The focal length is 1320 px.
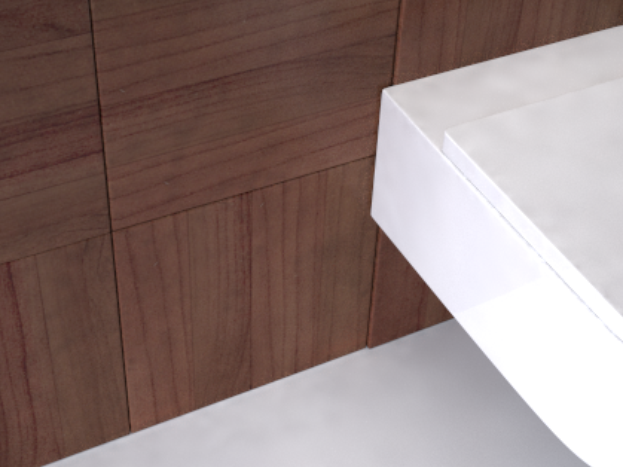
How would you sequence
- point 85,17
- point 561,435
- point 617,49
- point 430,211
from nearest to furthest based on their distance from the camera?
point 85,17 < point 561,435 < point 430,211 < point 617,49

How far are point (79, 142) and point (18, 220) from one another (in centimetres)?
10

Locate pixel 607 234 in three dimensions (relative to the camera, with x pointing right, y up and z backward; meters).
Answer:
(0.27, 0.00, -1.21)

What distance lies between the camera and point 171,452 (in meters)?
1.55

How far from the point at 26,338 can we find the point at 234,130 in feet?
1.00

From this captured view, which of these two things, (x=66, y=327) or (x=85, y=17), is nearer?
(x=85, y=17)

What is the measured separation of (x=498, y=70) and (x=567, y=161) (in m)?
0.19

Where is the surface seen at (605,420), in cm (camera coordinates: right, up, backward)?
(27, -17, -120)

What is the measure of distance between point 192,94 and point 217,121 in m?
0.05

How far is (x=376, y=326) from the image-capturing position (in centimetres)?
166

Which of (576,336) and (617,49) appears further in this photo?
(617,49)

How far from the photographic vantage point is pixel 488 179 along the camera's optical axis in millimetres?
1263

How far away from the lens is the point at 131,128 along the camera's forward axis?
4.22 feet

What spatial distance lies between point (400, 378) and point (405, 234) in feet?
0.88

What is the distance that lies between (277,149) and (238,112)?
0.25 feet

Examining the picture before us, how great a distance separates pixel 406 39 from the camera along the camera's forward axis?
4.51ft

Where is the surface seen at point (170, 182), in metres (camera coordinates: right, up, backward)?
(-0.14, 0.05, -1.35)

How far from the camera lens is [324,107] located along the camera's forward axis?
139cm

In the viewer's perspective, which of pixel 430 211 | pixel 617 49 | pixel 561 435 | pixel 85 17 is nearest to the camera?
pixel 85 17

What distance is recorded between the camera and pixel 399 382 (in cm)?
164

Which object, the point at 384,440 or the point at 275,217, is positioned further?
the point at 384,440

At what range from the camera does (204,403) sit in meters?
1.60

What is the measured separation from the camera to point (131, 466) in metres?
1.54
